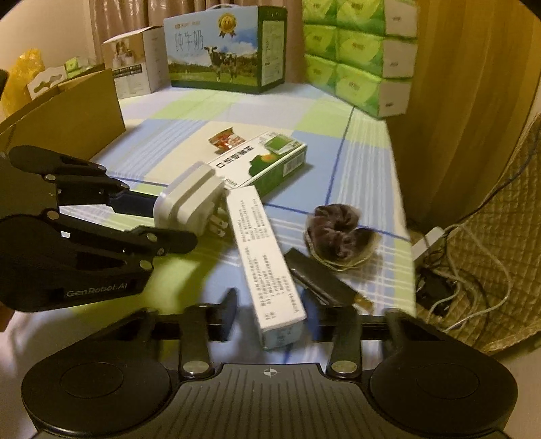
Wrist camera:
The z-distance from the camera to the spot at pixel (215, 291) is 19.0 centimeters.
The range from the camera to the spot at pixel (130, 72) is 48.1 centimeters.
The depth of the spot at pixel (208, 151) is 32.4 centimeters.
Of the spot at pixel (102, 78) and the spot at pixel (453, 274), the more distant from the viewpoint is the spot at pixel (453, 274).
Seen from the camera, the spot at pixel (424, 59) lies at a depth of 39.1 centimeters.
The range from the camera to the spot at pixel (415, 196) is 67.9 centimeters.
Taking depth into account, the spot at pixel (102, 78) and the spot at pixel (130, 72) are 26.7 centimeters apart.
